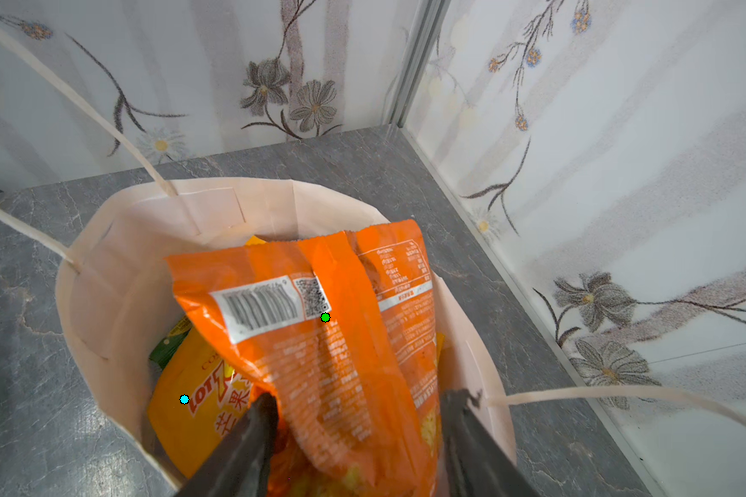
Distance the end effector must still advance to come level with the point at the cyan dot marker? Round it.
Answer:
5 cm.
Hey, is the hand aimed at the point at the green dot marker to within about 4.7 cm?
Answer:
Yes.
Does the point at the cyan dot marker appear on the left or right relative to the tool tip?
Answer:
Left.
